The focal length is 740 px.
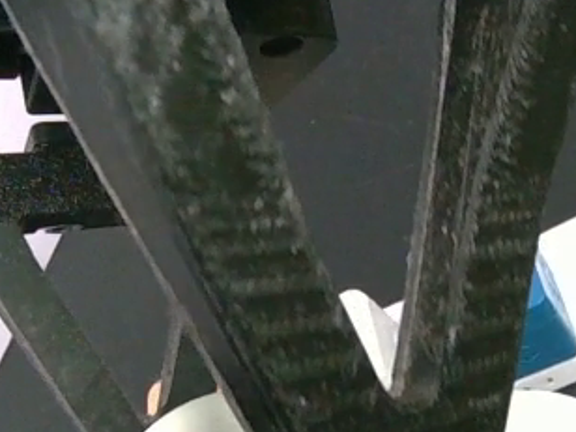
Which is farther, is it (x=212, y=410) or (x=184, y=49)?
(x=212, y=410)

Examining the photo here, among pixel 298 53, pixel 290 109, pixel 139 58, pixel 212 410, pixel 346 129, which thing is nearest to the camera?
pixel 139 58

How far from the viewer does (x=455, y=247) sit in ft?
0.22

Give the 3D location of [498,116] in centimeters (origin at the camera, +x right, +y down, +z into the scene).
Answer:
(1.9, -0.9, 6.7)

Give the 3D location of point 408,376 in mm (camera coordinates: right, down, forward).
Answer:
(11, 15, 66)

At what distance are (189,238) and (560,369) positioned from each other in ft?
1.11

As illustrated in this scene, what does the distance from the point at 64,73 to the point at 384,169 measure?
483 mm

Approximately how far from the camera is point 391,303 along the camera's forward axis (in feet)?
1.51

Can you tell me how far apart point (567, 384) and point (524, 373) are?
0.119 feet

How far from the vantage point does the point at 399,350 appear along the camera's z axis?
2.76 inches

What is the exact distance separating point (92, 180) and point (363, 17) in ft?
1.72

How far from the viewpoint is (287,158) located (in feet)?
1.97

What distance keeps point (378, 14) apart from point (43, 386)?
41.5cm

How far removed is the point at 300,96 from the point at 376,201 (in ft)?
0.52

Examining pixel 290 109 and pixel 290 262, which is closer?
pixel 290 262

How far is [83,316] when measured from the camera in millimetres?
635

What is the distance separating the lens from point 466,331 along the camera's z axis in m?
0.07

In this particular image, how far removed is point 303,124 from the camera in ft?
2.01

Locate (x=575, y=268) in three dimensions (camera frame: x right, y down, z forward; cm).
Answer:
(15.1, 2.7, 37.0)

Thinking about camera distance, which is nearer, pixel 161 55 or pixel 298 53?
pixel 161 55

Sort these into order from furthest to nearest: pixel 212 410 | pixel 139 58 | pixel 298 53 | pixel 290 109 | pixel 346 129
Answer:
pixel 290 109 → pixel 346 129 → pixel 298 53 → pixel 212 410 → pixel 139 58

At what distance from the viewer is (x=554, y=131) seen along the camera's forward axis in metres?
0.07

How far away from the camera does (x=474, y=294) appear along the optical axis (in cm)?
6.5
